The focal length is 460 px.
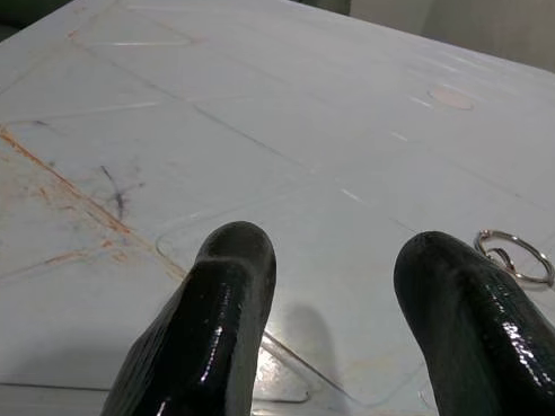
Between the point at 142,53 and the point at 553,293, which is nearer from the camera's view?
the point at 553,293

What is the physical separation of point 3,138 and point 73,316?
118mm

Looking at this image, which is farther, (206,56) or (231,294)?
(206,56)

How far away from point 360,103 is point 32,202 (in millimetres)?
280

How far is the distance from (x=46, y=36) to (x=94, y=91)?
10.1 cm

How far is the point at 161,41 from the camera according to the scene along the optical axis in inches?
15.97

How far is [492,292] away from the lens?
0.230ft

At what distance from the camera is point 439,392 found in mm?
83

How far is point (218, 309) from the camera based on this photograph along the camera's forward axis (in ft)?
0.22

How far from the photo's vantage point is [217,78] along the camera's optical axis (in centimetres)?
35.9

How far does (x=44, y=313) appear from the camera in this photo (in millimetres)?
146

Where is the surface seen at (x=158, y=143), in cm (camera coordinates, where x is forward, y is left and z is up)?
(25.2, 6.4, 3.4)

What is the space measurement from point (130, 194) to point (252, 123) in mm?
118

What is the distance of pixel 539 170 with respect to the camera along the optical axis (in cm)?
35.7

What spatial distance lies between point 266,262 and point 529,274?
183 millimetres

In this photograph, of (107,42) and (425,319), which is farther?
(107,42)

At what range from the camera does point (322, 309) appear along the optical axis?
0.17m

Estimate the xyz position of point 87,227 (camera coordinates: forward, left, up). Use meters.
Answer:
(0.184, 0.074, -0.008)

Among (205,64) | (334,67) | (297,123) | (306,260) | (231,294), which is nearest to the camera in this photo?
(231,294)

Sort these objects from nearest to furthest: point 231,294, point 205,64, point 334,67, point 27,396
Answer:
point 231,294, point 27,396, point 205,64, point 334,67

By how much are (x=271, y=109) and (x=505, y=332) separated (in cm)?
28.4

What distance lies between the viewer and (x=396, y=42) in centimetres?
70.9

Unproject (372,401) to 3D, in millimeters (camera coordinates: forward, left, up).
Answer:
(144, -30, -62)
